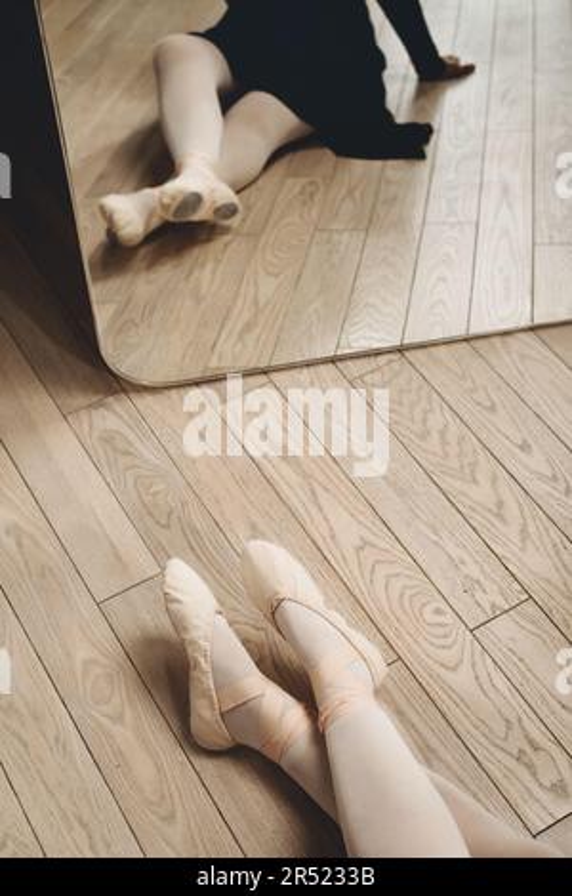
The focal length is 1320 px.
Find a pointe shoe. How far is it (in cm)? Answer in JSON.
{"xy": [201, 677], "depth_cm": 139.9}
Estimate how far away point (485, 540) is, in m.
1.573
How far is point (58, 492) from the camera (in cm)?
164.0
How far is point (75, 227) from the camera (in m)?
1.687
